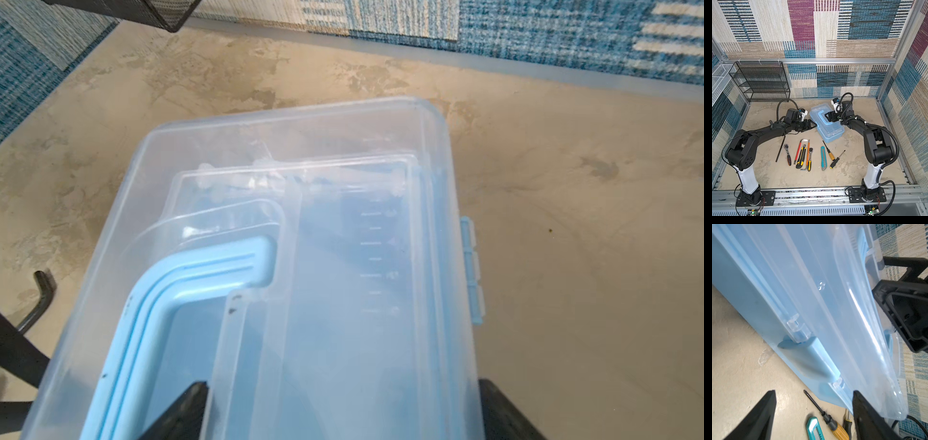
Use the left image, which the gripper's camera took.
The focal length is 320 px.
measured depth of the point at (595, 57) (centimetres): 28.4
depth at the point at (544, 256) (centimetres): 21.3
depth to the point at (639, 260) (centimetres): 20.0
the point at (21, 161) depth (from camera) (centimetres): 44.0
distance camera to the point at (492, 51) (centimetres): 32.4
